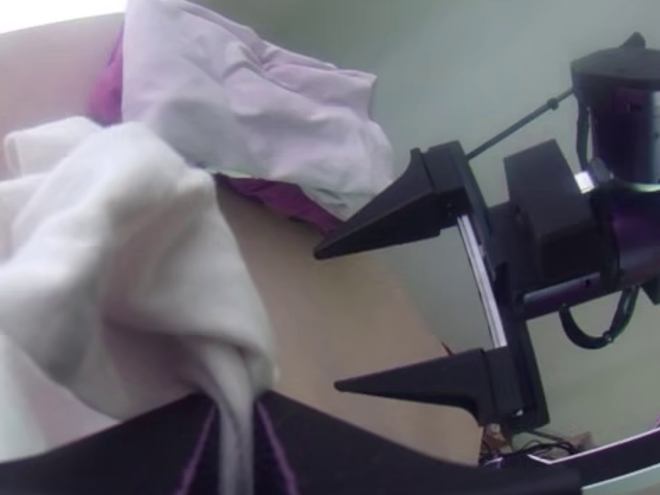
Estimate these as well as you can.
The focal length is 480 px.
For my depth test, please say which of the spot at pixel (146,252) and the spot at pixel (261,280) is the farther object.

spot at pixel (261,280)

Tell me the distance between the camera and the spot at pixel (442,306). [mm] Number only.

1940

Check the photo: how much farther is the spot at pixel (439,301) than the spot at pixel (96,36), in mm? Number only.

1503

